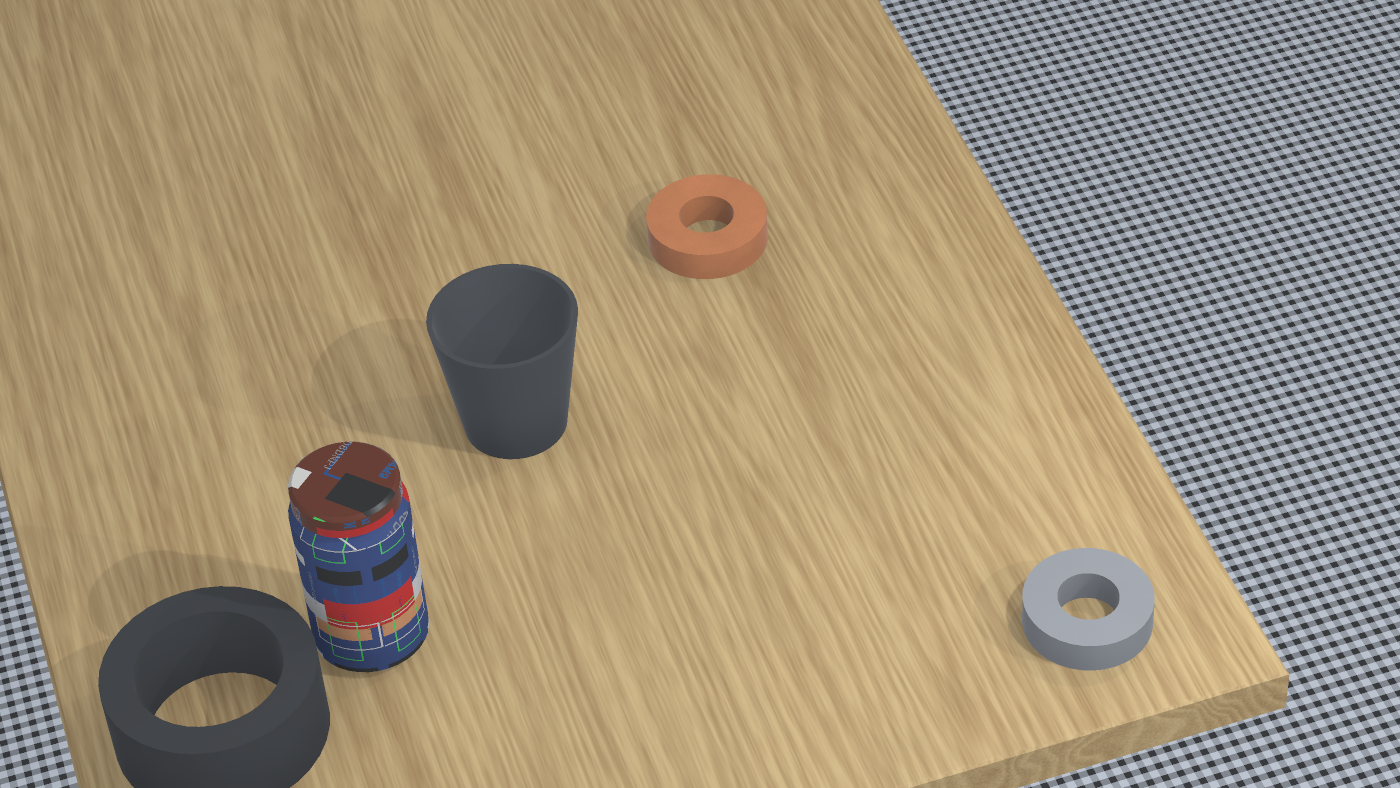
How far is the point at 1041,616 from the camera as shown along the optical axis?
1724 mm

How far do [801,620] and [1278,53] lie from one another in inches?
72.22

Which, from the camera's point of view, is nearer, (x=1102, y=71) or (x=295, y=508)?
(x=295, y=508)

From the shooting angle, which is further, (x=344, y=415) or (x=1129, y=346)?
(x=1129, y=346)

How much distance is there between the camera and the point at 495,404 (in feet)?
5.937

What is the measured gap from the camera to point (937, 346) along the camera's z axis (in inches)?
74.62

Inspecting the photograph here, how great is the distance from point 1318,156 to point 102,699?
1925 millimetres

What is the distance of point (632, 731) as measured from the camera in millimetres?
1708

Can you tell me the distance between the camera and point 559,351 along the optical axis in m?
1.796

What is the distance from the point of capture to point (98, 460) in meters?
1.866

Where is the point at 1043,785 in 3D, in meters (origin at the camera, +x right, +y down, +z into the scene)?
(0.285, 0.325, 2.791)

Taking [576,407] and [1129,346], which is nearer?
[576,407]

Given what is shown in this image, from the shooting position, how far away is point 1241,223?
326.6 centimetres

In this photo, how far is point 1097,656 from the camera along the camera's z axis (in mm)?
1714

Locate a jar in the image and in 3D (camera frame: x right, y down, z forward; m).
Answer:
(357, 556), at (-0.171, 0.081, 1.676)

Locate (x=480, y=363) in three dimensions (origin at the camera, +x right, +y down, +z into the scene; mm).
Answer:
(-122, -17, 1869)

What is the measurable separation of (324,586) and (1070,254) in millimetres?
1661

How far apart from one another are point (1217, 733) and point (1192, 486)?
0.285m

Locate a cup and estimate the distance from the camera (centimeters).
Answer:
[503,334], 186.5 centimeters
